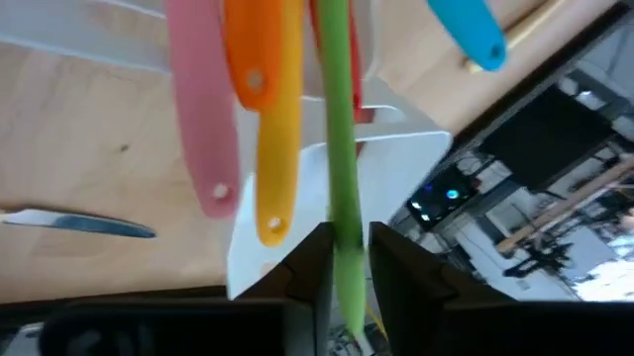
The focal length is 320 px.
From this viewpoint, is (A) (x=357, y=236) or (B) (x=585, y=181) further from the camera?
(B) (x=585, y=181)

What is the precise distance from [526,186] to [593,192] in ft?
1.64

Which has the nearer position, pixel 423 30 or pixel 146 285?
pixel 423 30

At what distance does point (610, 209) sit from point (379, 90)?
2.99m

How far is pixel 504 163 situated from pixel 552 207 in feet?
1.65

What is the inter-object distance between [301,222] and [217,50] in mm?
232

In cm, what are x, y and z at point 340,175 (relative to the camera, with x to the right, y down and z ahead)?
(0.6, -0.2, 9.5)

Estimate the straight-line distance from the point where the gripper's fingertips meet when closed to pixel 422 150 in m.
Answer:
0.15

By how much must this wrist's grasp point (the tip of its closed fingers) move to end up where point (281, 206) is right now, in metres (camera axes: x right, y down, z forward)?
(-0.023, -0.010, 0.004)

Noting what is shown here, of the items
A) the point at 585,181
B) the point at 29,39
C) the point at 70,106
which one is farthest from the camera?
the point at 585,181

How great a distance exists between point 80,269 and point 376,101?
0.29 m

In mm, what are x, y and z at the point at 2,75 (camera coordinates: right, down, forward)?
(-144, -48, 145)

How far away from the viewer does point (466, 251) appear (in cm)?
275.3

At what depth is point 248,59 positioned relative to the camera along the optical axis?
9.0 centimetres

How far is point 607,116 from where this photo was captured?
1992 mm

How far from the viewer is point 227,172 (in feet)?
0.33

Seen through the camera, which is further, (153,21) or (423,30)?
(423,30)

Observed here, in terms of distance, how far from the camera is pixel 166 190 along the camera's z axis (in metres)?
0.26

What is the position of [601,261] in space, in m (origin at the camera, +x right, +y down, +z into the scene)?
(2.130, 0.605, 2.382)

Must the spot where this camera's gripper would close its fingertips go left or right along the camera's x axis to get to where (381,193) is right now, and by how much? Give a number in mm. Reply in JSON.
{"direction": "right", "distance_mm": 44}

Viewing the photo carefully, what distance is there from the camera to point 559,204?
84.92 inches

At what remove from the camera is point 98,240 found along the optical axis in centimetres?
26.5

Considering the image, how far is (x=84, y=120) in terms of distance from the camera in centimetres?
17.8

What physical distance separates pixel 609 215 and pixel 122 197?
10.219 ft

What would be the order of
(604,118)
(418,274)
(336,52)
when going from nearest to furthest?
(418,274) → (336,52) → (604,118)

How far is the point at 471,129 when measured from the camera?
0.40 metres

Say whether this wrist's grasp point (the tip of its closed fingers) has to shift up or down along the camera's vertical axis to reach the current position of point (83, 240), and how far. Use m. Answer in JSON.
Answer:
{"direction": "down", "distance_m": 0.030}
